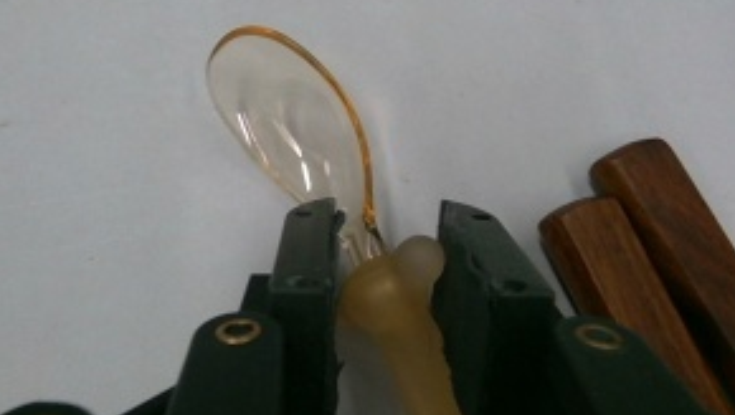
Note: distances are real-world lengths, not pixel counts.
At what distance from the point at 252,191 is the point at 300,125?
0.020 metres

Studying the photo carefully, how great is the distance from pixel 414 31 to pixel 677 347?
87 millimetres

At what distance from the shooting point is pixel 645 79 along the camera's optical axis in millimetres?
138

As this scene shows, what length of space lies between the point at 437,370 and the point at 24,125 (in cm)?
9.7

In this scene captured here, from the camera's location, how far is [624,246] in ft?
0.357

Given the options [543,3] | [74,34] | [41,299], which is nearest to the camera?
[41,299]

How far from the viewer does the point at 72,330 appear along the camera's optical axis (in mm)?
99

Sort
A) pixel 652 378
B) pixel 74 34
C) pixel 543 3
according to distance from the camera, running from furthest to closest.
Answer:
1. pixel 543 3
2. pixel 74 34
3. pixel 652 378

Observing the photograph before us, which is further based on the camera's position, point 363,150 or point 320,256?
point 363,150

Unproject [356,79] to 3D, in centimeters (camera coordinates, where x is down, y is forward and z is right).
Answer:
(-2.9, 12.6, -0.3)

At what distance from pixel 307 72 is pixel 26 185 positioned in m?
0.064

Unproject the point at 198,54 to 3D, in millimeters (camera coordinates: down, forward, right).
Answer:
(-35, 123, -39)

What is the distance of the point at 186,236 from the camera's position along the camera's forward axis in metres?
0.108

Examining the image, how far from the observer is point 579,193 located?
124 millimetres

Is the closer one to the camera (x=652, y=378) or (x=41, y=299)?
(x=652, y=378)

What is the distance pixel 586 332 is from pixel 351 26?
0.092 metres

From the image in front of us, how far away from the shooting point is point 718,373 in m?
0.104

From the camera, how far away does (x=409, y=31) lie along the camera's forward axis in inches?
5.25

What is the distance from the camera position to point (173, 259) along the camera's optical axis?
10.6cm

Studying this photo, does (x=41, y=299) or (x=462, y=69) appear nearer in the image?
(x=41, y=299)

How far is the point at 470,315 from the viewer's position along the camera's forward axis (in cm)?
7.4

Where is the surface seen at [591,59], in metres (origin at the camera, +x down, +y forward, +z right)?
(-0.036, 0.138, 0.054)
